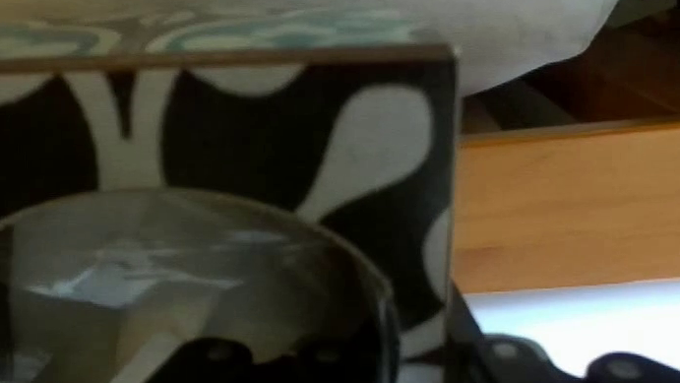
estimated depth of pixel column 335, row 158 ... 0.120 meters
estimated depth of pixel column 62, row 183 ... 0.120 meters
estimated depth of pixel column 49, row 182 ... 0.119 meters
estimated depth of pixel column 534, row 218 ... 0.285 meters
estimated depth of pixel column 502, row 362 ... 0.126 meters
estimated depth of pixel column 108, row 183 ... 0.120 meters
